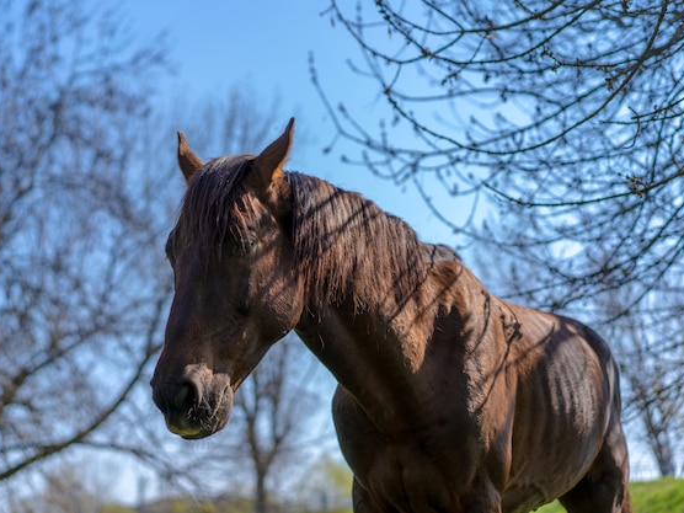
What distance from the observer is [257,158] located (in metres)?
2.78

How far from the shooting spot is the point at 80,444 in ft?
40.5

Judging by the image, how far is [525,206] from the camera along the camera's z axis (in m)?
3.68

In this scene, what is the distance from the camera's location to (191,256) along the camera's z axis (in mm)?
2571

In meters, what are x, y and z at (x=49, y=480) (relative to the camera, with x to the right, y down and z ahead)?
(-4.65, 3.56, 11.63)

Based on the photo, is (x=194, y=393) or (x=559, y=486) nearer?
(x=194, y=393)

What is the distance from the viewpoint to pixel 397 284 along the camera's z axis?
10.4ft

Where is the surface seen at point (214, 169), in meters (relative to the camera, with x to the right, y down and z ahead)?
(-0.48, -0.33, 2.77)

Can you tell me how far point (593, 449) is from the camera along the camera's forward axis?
4.11 meters

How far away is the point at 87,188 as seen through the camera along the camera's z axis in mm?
11708

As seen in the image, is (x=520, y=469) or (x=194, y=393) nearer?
(x=194, y=393)

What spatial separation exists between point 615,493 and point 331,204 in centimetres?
270

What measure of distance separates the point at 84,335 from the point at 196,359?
9.88 meters

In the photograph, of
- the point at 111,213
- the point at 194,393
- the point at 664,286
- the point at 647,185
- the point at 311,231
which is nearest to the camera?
the point at 194,393

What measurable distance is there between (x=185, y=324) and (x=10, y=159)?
9865 mm

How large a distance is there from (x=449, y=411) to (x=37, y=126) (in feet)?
33.1

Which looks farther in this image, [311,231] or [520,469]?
[520,469]

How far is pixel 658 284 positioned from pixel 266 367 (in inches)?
648

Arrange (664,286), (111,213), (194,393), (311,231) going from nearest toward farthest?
(194,393) → (311,231) → (664,286) → (111,213)

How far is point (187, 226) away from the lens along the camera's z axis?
264cm

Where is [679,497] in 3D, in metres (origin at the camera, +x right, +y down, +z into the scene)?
(3.84, 2.74, 8.44)

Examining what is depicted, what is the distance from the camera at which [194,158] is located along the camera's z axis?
3.22 m

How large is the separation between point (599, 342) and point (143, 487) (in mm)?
10354
